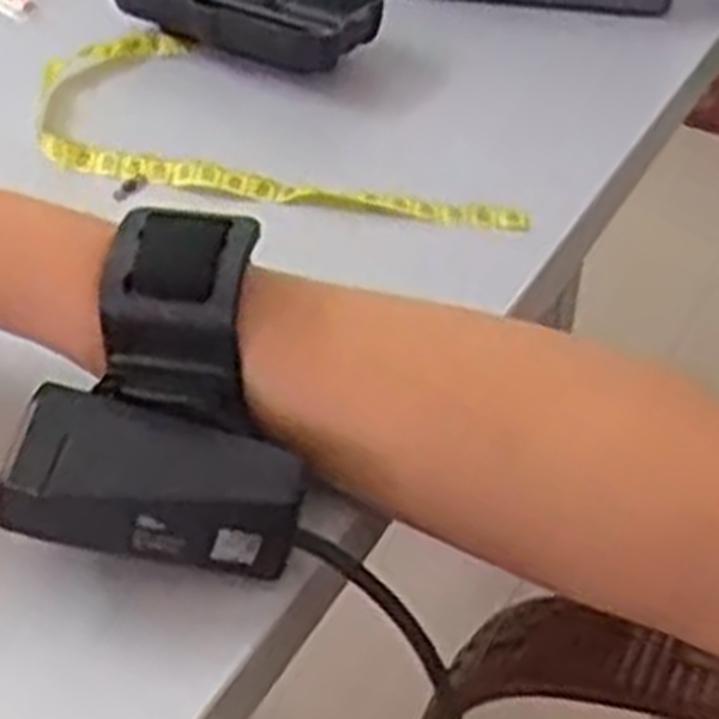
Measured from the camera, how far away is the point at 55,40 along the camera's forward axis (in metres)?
0.529

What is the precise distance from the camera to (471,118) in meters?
0.538

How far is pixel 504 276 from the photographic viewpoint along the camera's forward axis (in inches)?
22.54

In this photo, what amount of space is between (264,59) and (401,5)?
0.065 metres

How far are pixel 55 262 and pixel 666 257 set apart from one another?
143.1cm

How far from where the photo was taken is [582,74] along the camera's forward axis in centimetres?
54.9

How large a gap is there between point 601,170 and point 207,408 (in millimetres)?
299

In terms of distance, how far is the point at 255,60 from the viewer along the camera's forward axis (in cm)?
50.6

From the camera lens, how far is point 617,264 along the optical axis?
1.648 m

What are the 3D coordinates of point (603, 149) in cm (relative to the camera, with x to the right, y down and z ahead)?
(10.6, -9.1, 56.1)

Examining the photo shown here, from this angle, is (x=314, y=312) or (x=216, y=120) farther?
(x=216, y=120)

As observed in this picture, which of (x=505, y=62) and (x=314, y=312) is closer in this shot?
(x=314, y=312)

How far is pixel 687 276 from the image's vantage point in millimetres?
1712

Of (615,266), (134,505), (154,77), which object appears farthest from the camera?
(615,266)

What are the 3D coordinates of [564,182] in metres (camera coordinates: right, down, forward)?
(0.088, -0.076, 0.559)

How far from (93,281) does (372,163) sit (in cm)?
21.9

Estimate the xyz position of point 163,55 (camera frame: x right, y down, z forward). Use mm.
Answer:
(-79, -122, 518)

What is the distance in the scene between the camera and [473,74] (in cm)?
53.4

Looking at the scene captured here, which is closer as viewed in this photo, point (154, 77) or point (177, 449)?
point (177, 449)

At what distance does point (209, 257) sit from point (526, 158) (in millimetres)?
261

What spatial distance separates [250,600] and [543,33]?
1.016 ft

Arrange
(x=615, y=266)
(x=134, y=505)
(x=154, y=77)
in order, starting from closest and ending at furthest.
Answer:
(x=134, y=505) → (x=154, y=77) → (x=615, y=266)

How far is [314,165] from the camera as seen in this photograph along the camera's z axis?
1.759 ft
